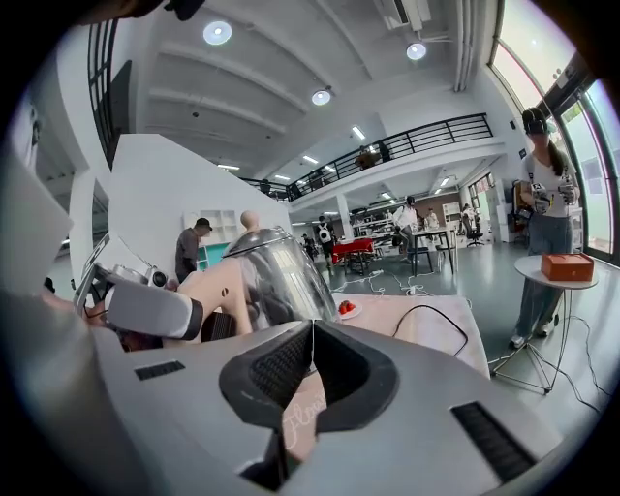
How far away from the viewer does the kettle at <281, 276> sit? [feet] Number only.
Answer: 0.4
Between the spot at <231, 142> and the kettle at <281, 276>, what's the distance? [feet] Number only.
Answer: 20.7
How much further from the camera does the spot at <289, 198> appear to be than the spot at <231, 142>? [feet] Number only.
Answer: 5.9
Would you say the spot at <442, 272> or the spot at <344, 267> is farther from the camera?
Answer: spot at <344, 267>
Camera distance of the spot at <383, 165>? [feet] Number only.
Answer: 11.8
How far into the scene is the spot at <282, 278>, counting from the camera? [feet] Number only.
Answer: 0.4
